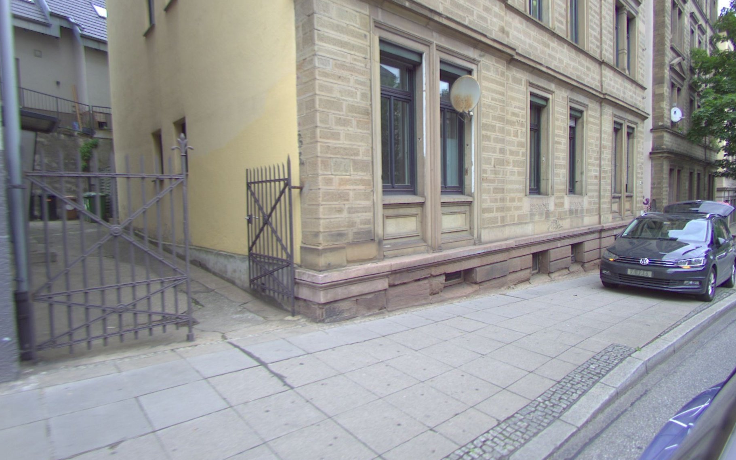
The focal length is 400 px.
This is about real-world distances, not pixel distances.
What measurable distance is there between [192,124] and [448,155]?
5045mm

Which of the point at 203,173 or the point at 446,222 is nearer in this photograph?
the point at 446,222

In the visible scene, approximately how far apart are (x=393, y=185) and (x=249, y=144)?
2.32 m

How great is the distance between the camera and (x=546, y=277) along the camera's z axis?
9.31 metres

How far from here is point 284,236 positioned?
549 cm

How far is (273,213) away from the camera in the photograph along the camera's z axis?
574 cm

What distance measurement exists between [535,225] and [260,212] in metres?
6.02

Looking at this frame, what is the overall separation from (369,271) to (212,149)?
3973mm

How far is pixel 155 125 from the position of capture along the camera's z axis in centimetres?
968

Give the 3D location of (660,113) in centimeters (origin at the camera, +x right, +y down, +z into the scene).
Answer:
(1184, -456, 1641)

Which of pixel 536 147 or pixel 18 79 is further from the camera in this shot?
pixel 536 147

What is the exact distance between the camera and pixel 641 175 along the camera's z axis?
14017 mm

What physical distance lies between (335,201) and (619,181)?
11.7 m

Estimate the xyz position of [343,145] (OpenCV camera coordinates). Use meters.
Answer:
(-0.31, -1.03, 5.08)

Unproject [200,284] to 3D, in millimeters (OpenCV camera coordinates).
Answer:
(-2889, 896, 6889)

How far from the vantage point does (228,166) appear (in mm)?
6793

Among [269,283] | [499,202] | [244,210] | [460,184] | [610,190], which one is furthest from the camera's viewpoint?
[610,190]

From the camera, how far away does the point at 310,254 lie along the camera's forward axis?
5087 mm

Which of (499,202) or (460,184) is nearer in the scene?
(460,184)

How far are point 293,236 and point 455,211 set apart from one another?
9.67ft

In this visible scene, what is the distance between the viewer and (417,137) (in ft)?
20.8

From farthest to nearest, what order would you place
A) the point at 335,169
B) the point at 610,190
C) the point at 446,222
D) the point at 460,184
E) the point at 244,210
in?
the point at 610,190
the point at 460,184
the point at 446,222
the point at 244,210
the point at 335,169

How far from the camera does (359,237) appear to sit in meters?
5.30
